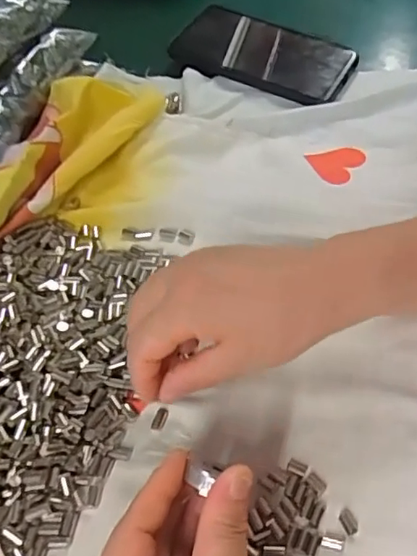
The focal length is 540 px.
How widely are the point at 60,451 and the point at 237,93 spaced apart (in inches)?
12.83

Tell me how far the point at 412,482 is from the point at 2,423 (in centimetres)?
22.2

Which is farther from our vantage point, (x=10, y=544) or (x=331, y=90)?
(x=331, y=90)

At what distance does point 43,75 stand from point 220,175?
15.7 centimetres

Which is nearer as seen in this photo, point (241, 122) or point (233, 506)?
point (233, 506)

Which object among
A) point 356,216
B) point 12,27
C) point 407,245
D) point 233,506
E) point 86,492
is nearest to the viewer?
point 233,506

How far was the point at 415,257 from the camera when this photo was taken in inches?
10.74

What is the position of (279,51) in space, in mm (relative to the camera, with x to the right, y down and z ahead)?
(68, -202, 483)

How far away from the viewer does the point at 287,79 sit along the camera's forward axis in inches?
18.45

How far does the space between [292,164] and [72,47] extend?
0.207 m

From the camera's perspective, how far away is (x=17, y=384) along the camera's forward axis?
333 millimetres

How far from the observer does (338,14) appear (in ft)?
3.040

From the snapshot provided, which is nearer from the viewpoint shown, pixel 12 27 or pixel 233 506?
pixel 233 506

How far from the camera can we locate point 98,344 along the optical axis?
343 mm

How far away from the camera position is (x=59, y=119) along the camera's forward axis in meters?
0.423

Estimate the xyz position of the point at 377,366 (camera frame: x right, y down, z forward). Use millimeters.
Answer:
(104, 54, 311)

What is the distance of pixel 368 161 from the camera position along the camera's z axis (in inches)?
15.96

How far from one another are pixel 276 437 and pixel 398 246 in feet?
0.418

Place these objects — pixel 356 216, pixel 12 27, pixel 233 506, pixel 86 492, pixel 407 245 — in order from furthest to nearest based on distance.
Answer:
pixel 12 27
pixel 356 216
pixel 86 492
pixel 407 245
pixel 233 506

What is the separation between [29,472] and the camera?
0.309 metres

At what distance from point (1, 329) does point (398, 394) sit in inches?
9.49

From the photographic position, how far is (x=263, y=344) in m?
0.270

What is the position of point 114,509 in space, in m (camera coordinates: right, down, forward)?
(-0.045, 0.122, 0.301)
